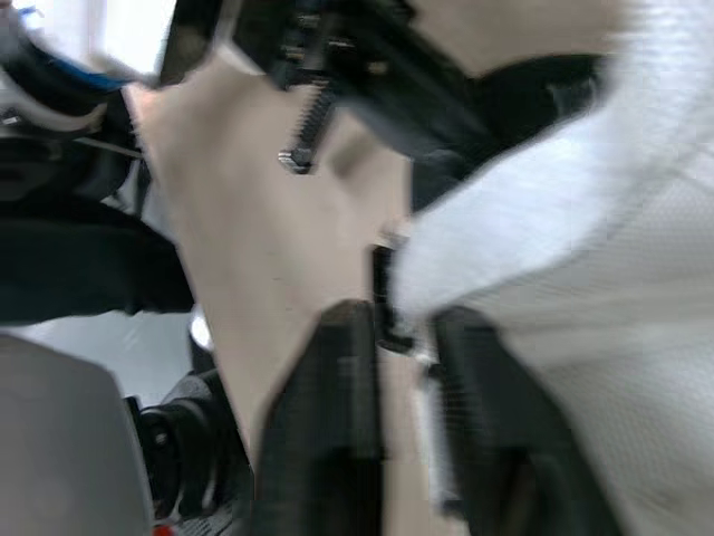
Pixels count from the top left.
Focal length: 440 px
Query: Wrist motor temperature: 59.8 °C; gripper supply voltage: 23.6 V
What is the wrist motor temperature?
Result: The wrist motor temperature is 59.8 °C.
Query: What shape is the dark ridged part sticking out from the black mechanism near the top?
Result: A thin, straight rod
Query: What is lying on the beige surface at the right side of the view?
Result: A white cloth
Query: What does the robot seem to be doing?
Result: Handling or folding white fabric
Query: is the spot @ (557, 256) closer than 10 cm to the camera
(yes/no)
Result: Yes.
